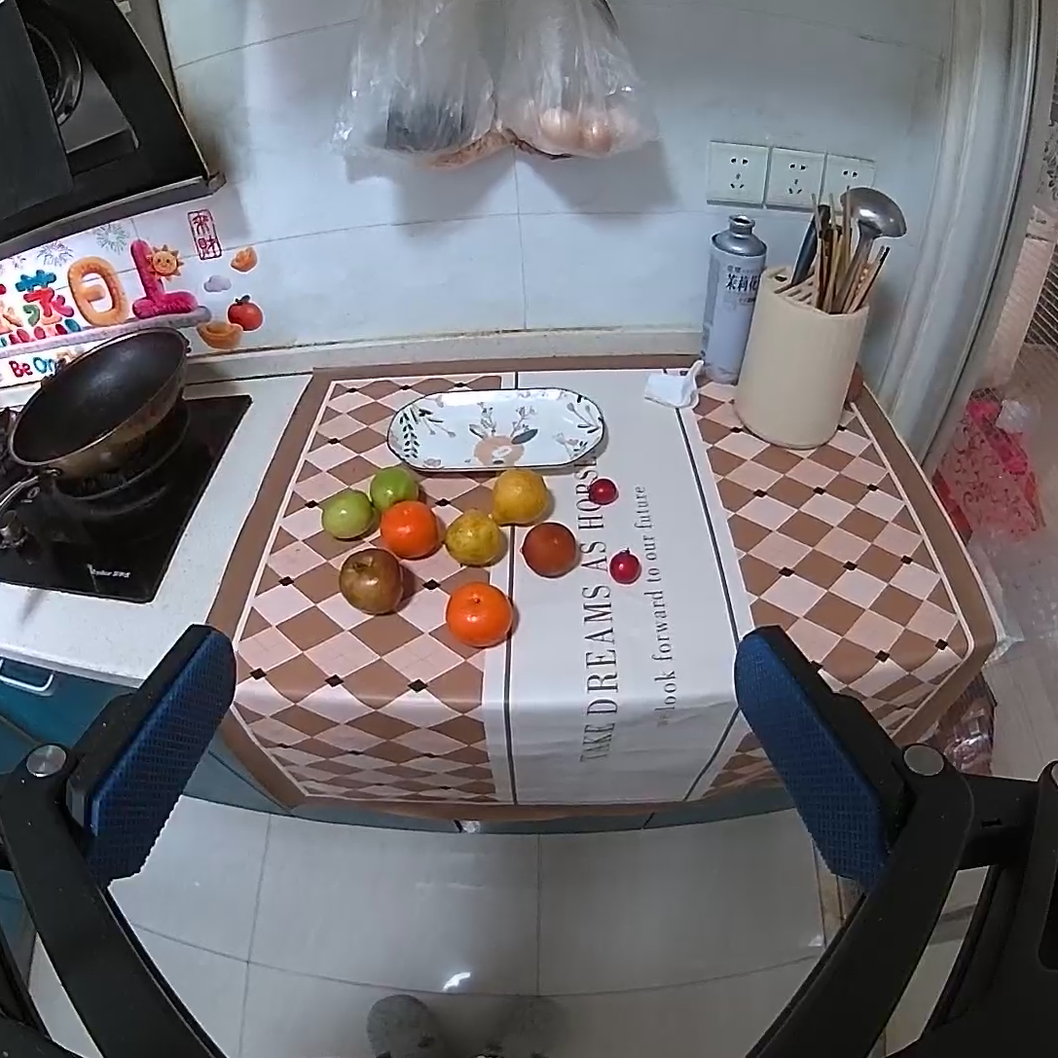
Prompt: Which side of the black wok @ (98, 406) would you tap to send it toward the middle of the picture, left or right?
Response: Left.

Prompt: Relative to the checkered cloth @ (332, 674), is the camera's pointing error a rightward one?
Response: Yes.

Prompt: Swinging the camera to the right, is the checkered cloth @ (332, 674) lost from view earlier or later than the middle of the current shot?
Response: Earlier.

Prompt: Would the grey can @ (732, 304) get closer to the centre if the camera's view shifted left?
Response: No.

